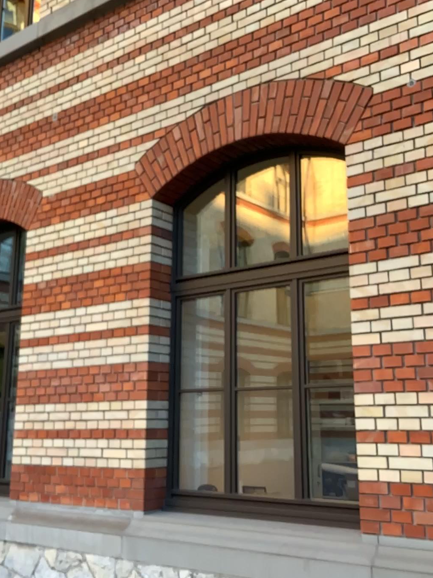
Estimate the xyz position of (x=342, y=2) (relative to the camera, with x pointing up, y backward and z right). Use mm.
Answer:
(1941, -4573, 855)

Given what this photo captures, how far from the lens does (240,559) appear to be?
13.9 feet

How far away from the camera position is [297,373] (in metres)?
4.62

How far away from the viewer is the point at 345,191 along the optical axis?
4270 millimetres

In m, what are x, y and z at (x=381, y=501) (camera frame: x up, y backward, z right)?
(-1.19, -3.83, 0.93)

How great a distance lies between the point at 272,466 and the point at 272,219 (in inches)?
68.2

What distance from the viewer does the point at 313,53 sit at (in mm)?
4634

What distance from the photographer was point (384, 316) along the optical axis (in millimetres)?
3996

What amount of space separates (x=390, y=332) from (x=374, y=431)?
0.58 meters

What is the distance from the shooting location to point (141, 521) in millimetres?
4816

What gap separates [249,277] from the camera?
4889mm

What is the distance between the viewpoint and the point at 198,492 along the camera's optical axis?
4.86m

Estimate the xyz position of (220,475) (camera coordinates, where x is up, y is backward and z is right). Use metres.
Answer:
(-1.31, -4.82, 0.03)

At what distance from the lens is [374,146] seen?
420 centimetres
